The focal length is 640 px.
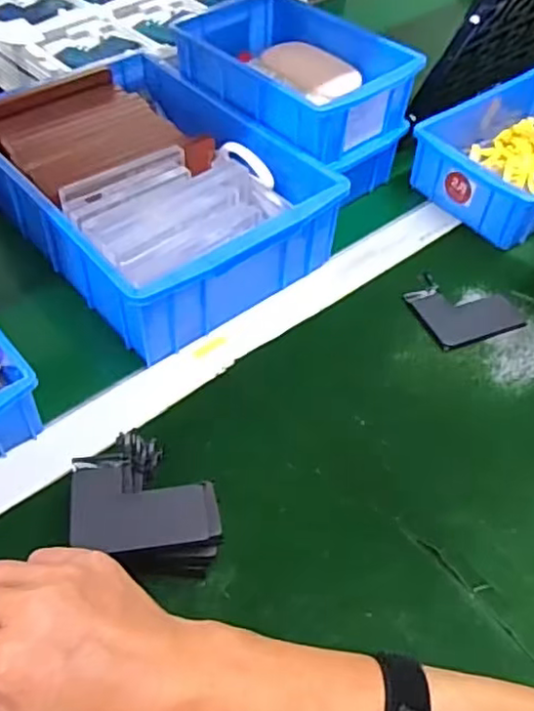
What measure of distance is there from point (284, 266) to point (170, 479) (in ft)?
0.652

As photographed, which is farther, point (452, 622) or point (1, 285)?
point (1, 285)

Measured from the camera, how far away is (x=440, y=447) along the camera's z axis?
44.1 cm

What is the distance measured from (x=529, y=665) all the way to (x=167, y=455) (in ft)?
0.813

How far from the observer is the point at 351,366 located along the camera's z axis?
484 mm

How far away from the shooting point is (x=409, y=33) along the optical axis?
1133mm

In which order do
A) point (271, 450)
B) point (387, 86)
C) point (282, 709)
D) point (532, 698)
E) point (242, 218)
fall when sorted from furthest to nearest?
point (387, 86), point (242, 218), point (271, 450), point (532, 698), point (282, 709)

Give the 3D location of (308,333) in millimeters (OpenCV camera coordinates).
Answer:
(32, -16, 504)

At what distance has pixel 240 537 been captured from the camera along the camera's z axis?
398mm

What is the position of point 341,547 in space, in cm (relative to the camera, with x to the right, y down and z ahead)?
(4.6, 11.9, 39.6)

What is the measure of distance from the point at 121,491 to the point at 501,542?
23.6cm

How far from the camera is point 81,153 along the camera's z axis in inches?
21.10

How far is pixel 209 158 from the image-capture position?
0.550m

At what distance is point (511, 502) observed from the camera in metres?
0.422

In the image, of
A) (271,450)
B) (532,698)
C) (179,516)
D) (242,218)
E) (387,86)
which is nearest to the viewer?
(532,698)

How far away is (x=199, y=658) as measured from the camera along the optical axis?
0.269 meters

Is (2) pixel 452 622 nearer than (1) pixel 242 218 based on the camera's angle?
Yes

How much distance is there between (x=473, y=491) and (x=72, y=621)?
27.2 centimetres

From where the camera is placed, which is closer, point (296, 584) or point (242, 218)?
point (296, 584)

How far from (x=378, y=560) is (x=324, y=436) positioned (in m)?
0.094

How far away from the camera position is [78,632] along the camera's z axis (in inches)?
9.99

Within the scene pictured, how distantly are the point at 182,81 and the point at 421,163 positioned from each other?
0.232 m

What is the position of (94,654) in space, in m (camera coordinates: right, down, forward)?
(-0.070, 0.121, 0.253)
